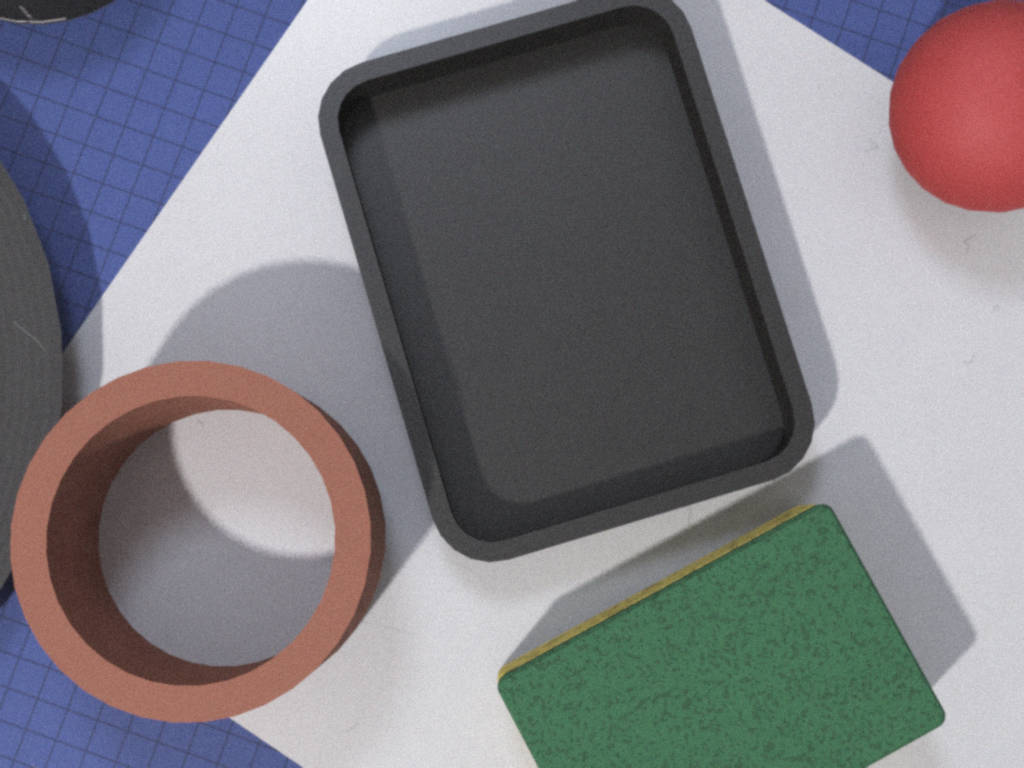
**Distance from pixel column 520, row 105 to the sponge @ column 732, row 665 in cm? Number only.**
17.7

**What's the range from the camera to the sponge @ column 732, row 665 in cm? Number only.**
38.1

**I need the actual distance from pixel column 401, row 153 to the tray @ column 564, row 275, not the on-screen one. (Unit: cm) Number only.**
6.2

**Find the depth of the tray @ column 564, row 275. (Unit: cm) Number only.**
41.9

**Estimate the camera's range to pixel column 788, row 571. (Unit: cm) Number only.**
38.4

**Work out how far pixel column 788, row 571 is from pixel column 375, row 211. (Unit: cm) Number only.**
16.1

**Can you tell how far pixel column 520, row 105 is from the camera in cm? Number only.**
42.4

